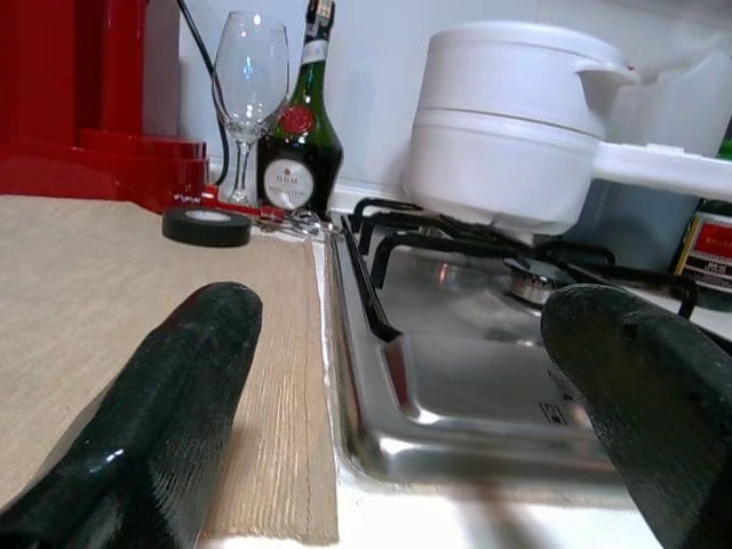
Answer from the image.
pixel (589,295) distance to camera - 9 cm
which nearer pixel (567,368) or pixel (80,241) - pixel (567,368)
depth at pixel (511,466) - 14 cm
